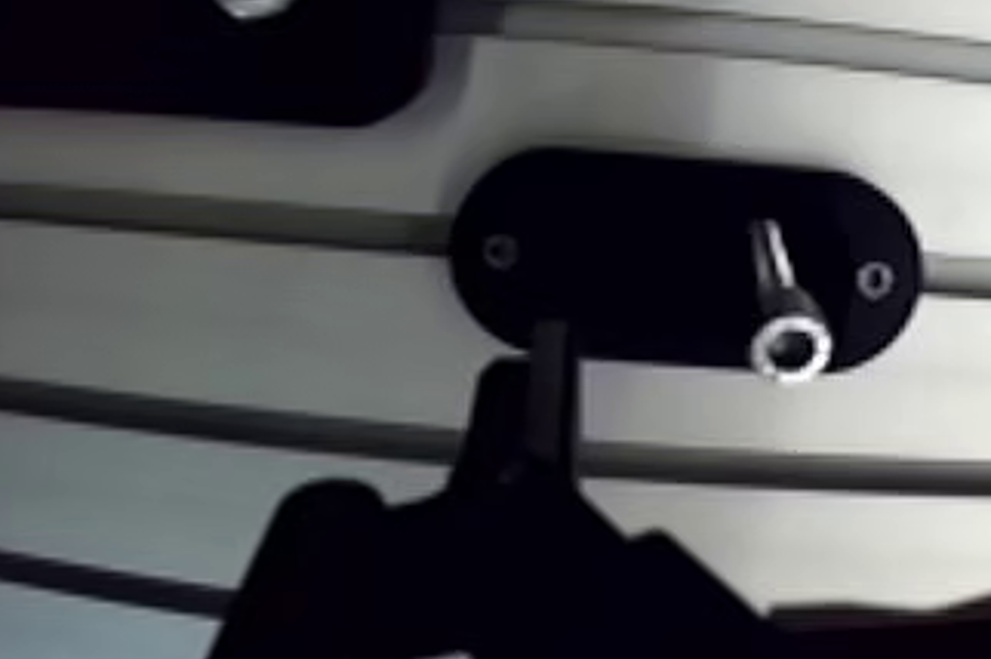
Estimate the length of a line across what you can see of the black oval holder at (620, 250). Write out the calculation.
Actual size ≈ 10.5 cm
Opposite edges: (447, 242), (922, 279)
Apparent size = sqrt((922 - 447)^2 + (279 - 242)^2) = 476 px
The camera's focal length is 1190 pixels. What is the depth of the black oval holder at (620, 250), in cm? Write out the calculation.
Distance = focal length * actual size / apparent size = 1190 * 10.5 / 476 = 26.2 cm
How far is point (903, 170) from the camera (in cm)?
26.4
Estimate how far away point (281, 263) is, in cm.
26.6
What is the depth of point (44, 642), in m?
0.284
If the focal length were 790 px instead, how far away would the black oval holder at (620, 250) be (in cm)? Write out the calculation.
Distance = focal length * actual size / apparent size = 790 * 10.5 / 476 = 17.4 cm
